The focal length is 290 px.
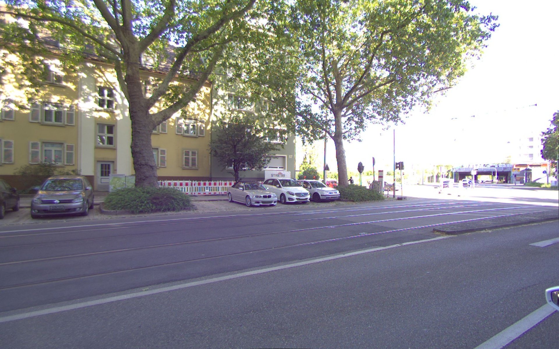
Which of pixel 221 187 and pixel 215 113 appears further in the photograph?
pixel 215 113

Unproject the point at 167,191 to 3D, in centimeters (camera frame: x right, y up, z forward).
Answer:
(-555, -68, 1396)

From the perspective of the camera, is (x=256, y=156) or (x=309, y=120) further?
(x=256, y=156)

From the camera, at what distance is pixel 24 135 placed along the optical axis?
2061 cm

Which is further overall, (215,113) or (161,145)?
(215,113)

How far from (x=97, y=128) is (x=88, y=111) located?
6.58 metres

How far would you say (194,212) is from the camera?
12.1m

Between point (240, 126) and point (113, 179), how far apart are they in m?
14.2

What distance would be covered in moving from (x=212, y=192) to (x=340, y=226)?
1624cm

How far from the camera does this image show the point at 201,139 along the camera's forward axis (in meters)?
27.6

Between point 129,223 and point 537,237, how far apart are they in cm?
1112

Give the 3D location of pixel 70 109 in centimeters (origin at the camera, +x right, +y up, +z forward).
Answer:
(-1624, 498, 2199)

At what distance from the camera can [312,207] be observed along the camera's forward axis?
14.3 meters

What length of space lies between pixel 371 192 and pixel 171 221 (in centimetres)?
1564

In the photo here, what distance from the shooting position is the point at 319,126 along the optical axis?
2151 cm

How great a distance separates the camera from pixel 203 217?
32.9ft

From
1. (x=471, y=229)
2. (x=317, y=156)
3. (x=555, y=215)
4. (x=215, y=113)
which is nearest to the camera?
(x=471, y=229)

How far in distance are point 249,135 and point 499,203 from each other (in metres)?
18.2

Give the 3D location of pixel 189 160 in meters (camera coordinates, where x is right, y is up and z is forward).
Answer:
(-8.69, 1.48, 26.93)

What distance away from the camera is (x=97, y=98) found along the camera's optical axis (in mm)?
28359

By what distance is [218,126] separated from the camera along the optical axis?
28031 millimetres

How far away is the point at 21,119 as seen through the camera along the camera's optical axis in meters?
20.5

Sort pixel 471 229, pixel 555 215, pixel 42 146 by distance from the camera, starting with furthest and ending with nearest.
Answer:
pixel 42 146 > pixel 555 215 > pixel 471 229
